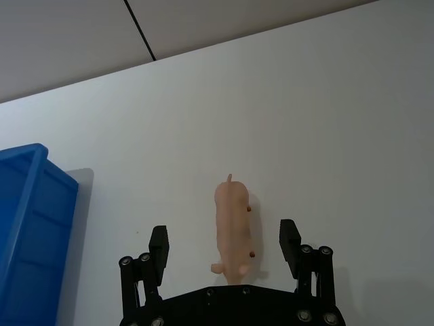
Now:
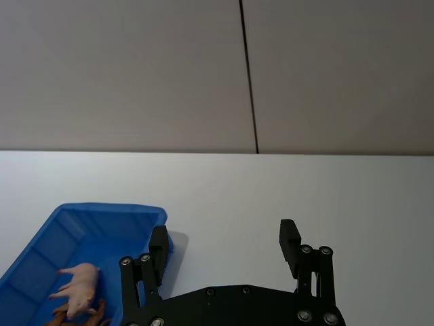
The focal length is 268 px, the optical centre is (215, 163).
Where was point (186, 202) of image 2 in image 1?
[84, 136]
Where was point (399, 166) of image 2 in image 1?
[301, 33]
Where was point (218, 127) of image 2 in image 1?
[98, 39]
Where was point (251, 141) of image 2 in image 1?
[143, 47]
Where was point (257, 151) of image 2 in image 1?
[153, 58]
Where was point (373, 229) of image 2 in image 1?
[282, 101]
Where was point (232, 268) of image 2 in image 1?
[146, 185]
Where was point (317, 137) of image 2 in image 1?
[212, 22]
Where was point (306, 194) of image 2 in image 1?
[211, 88]
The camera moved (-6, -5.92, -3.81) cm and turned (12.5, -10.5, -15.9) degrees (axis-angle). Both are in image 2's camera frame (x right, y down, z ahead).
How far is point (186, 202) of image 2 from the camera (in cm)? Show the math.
Match in image 1: (84, 136)
Lens distortion: small
Without the rotation = (84, 136) rotated by (-12.5, 10.5, 15.9) degrees = (144, 168)
Parallax in x = 144 - 186 = -42 px
Pixels from centre = 144 - 215 = -71 px
Depth = (focal length · move right - pixels from centre · move ahead) / parallax = (268 · (-6) - (-71) · (-3.81)) / (-42) = (-1608 - 270.51) / (-42) = -1878.51 / (-42) = 44.7 cm
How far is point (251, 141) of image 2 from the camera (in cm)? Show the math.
Match in image 1: (143, 47)
Lens distortion: small
Without the rotation = (143, 47) rotated by (-12.5, 10.5, 15.9) degrees = (220, 105)
Parallax in y = 105 - 141 = -36 px
Pixels from centre = 105 - 163 = -58 px
Depth = (focal length · move down - pixels from centre · move ahead) / parallax = (268 · (-5.92) - (-58) · (-3.81)) / (-36) = (-1586.56 - 220.98) / (-36) = -1807.54 / (-36) = 50.2 cm
